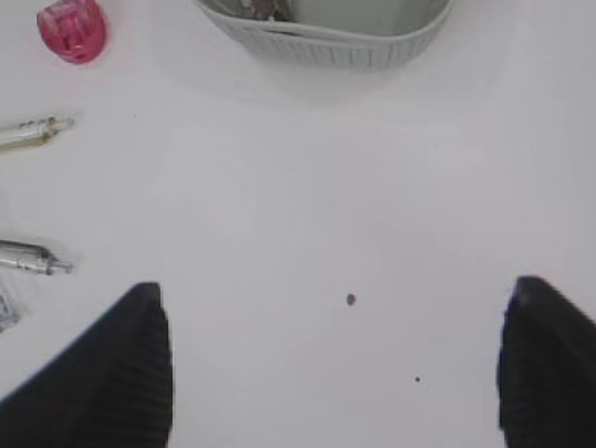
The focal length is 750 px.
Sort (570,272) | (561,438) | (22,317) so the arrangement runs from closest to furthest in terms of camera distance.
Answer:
1. (561,438)
2. (570,272)
3. (22,317)

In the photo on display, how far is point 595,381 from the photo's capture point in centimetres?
8.6

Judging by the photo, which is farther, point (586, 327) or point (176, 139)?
point (176, 139)

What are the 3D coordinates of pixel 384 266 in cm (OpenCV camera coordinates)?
(5.1, 2.5, 44.9)

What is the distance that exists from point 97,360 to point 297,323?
360mm

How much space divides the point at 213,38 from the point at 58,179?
0.428 feet

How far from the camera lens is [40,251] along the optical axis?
1.535ft

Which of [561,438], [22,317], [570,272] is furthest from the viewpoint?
[22,317]

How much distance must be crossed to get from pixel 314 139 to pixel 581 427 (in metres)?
0.384

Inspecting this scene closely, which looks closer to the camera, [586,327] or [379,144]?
[586,327]

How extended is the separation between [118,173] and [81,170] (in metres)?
0.023

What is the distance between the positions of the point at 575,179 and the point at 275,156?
0.181 metres

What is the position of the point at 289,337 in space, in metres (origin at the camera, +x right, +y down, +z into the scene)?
(-0.005, 0.066, 0.451)

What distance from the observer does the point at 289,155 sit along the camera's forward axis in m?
0.463

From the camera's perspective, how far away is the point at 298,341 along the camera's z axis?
450 millimetres

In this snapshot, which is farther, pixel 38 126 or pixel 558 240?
pixel 38 126

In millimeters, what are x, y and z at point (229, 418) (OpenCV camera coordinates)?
(-38, 110, 450)

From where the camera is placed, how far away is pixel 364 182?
45.6cm

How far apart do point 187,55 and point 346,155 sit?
122 millimetres

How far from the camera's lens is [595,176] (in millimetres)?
439

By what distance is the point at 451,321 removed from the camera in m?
0.441

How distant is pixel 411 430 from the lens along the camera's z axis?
0.437 metres

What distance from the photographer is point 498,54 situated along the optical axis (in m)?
0.454
